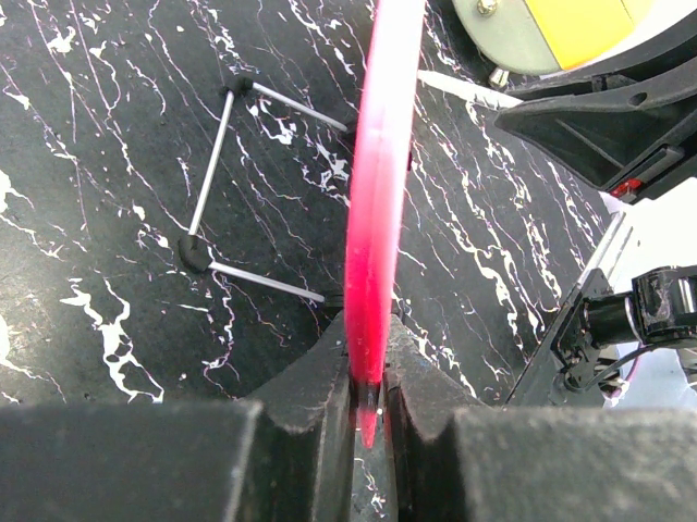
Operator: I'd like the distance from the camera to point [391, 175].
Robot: 0.067 m or so.
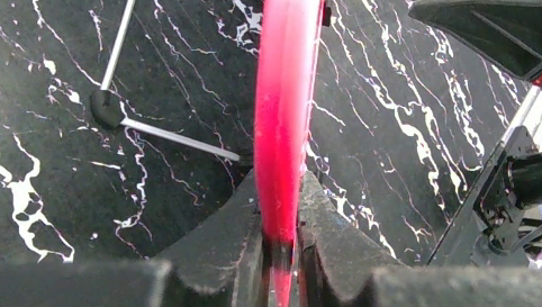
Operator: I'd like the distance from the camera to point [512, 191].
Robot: 0.579 m or so.
